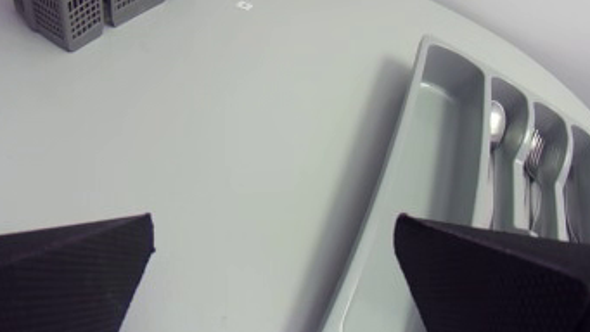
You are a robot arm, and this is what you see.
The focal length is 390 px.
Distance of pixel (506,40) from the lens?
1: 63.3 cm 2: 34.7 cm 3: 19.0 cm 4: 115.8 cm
1
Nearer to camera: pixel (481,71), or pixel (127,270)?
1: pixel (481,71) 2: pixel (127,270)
2
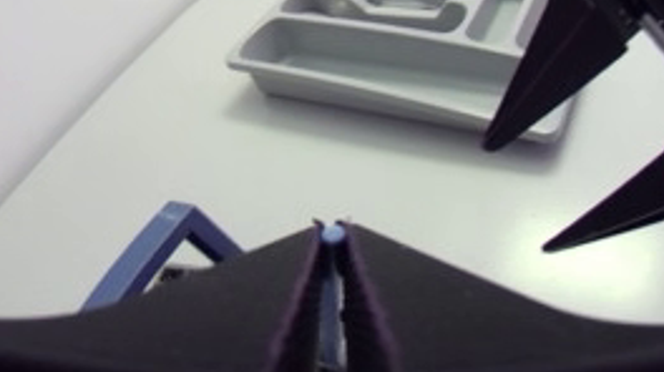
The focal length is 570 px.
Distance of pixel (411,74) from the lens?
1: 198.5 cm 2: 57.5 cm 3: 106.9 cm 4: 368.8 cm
2
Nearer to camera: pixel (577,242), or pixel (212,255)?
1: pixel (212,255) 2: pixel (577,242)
2
